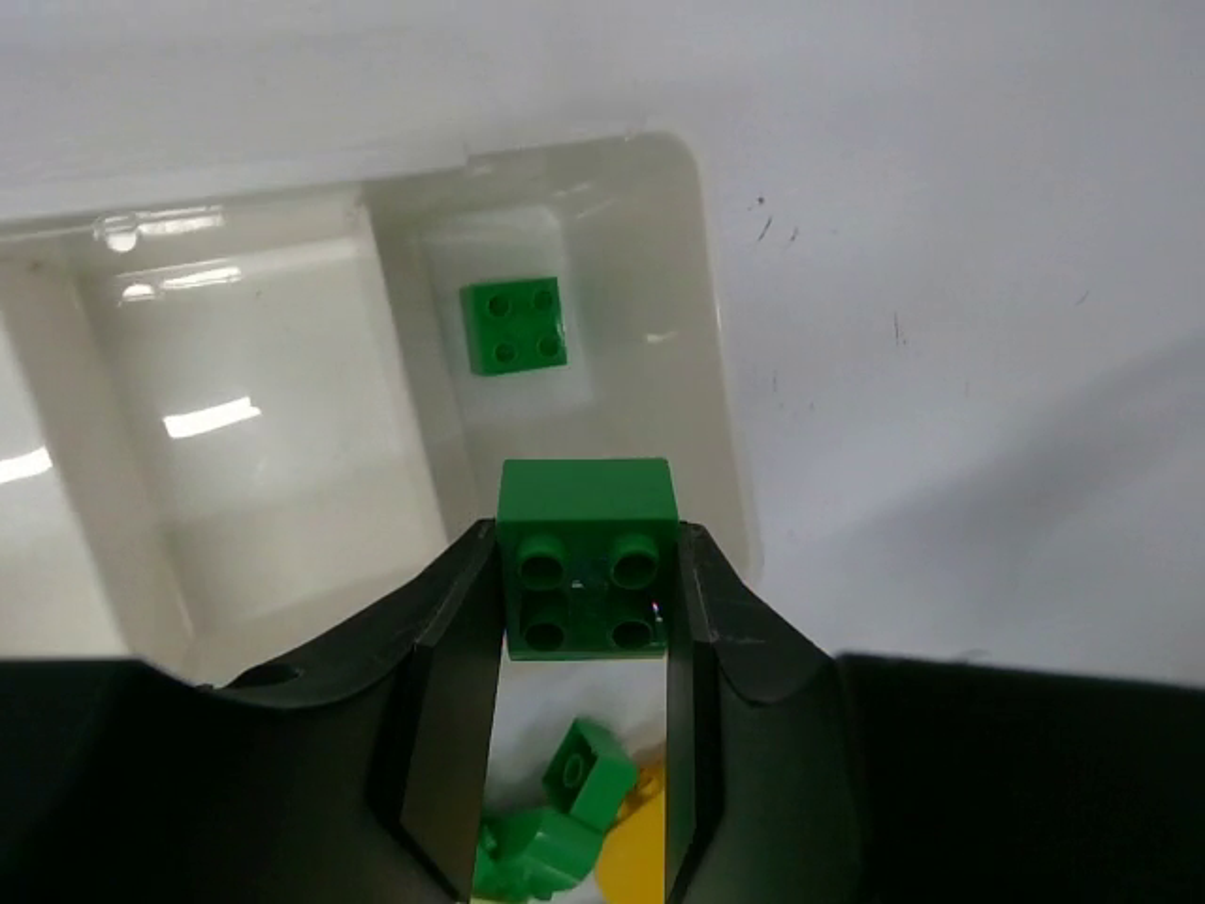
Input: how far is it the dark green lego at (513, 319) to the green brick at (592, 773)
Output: 17.9 cm
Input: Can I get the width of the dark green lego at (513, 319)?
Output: 3.4 cm
